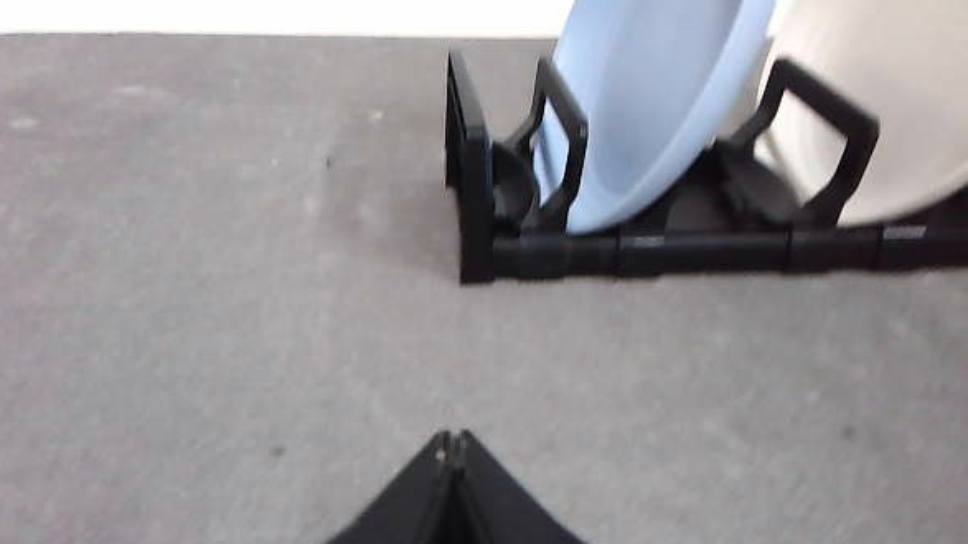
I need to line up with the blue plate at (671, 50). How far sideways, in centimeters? 10 centimeters to the right
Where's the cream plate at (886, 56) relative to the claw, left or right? right
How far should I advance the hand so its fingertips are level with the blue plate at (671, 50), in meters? 0.28 meters
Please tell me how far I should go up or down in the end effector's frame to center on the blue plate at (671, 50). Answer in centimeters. 6 centimeters up
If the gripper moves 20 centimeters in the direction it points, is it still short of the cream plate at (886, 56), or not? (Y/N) Y
